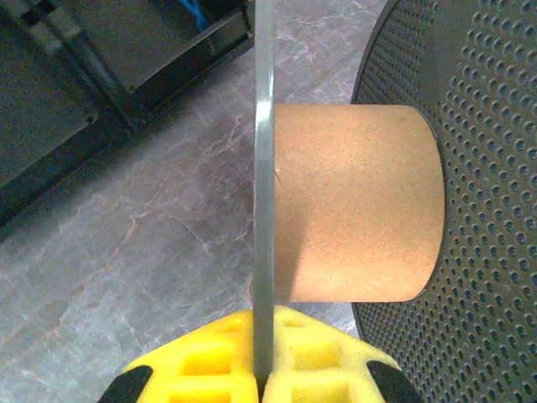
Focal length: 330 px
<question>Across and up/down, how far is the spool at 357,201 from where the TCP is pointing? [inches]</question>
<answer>right by 1.2in, up by 0.8in</answer>
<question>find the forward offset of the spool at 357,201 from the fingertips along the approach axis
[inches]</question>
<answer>about 1.5in</answer>
